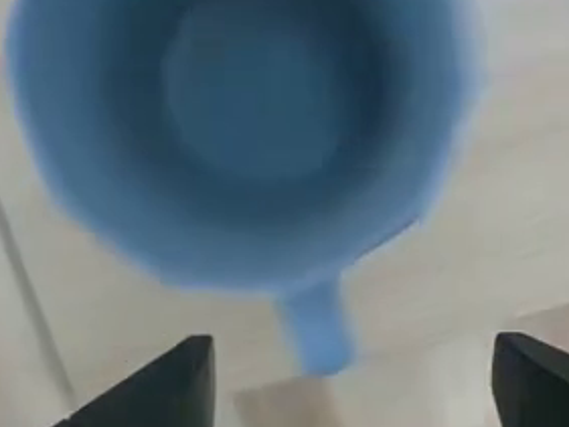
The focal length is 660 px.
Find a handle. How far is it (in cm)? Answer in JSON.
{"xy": [314, 320], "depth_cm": 14.7}
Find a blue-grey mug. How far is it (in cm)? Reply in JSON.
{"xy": [237, 67], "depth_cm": 21.4}
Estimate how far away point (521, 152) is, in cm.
22.2
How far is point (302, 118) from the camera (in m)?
0.219
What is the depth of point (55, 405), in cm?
29.2
